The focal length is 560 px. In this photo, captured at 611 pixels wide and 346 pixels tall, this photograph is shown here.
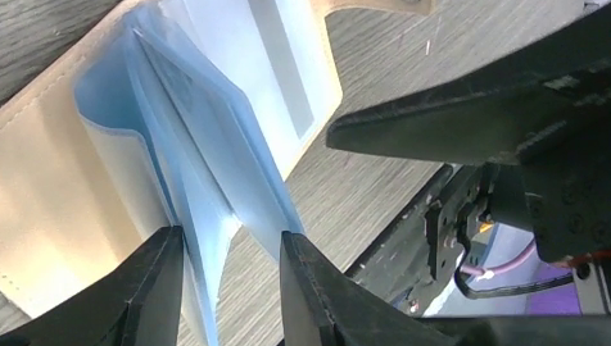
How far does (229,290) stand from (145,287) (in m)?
0.144

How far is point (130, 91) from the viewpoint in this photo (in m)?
0.145

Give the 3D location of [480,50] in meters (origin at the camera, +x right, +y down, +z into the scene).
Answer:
(0.120, -0.085, 0.402)

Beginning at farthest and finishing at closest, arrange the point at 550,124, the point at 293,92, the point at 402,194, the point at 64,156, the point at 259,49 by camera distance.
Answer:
the point at 402,194
the point at 293,92
the point at 259,49
the point at 550,124
the point at 64,156

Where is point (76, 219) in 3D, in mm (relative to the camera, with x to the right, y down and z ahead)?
(-69, 14, 160)

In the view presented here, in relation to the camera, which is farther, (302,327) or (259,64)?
(259,64)

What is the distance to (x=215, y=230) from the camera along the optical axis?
0.157 metres

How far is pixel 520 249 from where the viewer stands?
21.40 inches

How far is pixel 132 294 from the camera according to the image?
9.2cm

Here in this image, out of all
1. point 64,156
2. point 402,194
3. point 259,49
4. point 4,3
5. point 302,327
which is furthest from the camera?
point 402,194

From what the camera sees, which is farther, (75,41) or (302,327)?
(75,41)

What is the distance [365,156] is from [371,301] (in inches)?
8.42

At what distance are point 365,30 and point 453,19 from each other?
10.6 cm

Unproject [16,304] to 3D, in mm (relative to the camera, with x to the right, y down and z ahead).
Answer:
(-83, 38, 151)

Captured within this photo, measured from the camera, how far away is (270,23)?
0.212m

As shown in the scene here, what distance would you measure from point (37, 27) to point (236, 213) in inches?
2.93

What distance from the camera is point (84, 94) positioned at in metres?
0.149

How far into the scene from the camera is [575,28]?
159mm

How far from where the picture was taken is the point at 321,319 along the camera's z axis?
3.33 inches

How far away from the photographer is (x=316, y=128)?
0.253 metres

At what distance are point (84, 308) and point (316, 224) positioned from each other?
200 mm

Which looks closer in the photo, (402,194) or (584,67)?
(584,67)

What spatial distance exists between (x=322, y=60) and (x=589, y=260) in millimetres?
126
